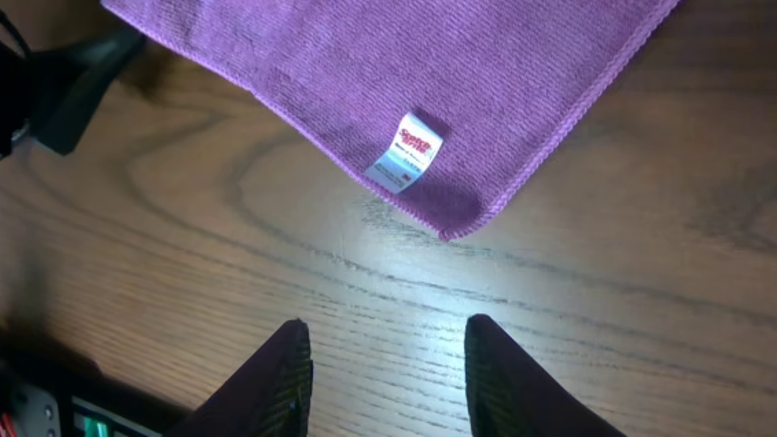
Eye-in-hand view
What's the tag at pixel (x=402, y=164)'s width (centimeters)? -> My estimate is 2.0 centimeters.
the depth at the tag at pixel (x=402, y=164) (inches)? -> Roughly 8.1 inches from the viewpoint.
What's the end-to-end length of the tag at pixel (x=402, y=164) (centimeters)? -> 3.4 centimeters, roughly.
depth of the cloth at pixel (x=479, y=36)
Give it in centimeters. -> 18.8 centimeters from the camera.
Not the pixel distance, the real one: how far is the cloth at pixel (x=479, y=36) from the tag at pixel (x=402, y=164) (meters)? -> About 0.064 meters.
